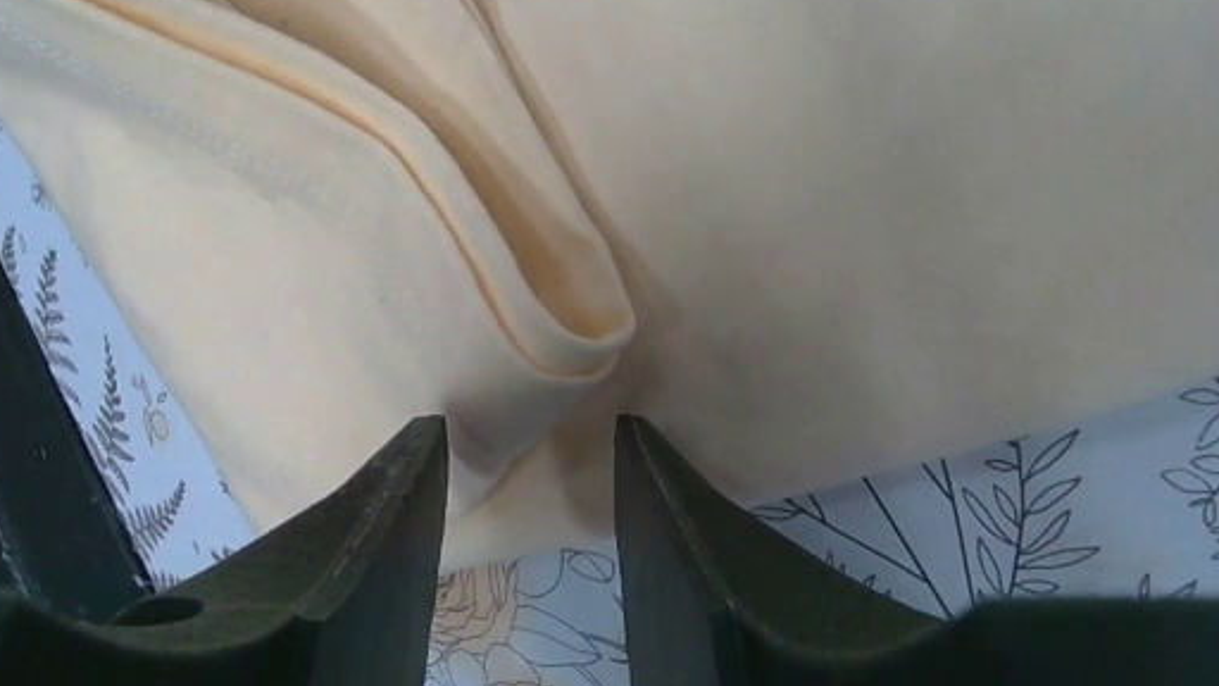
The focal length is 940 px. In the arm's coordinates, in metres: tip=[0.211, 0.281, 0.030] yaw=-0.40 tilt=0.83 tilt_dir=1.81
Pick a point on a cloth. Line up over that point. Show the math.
Cloth: at (808, 103)
Where the gripper would land: (529, 437)
Offset right in the picture ≈ 0.038 m
Offset up in the picture ≈ 0.052 m
Picture right, in the arm's axes = (cos(yaw), sin(yaw)) = (cos(-0.40), sin(-0.40)) = (0.921, -0.389)
Picture up, in the arm's axes = (-sin(yaw), cos(yaw)) = (0.389, 0.921)
Move = offset right * picture right + offset up * picture up = 0.038 * (0.921, -0.389) + 0.052 * (0.389, 0.921) = (0.055, 0.033) m
Goal = tip + move = (0.211, 0.281) + (0.055, 0.033) = (0.266, 0.314) m
Length of the move = sqrt(0.055^2 + 0.033^2) = 0.064 m
Lined up before the move (within 0.02 m)? 0.064 >= 0.02, so no
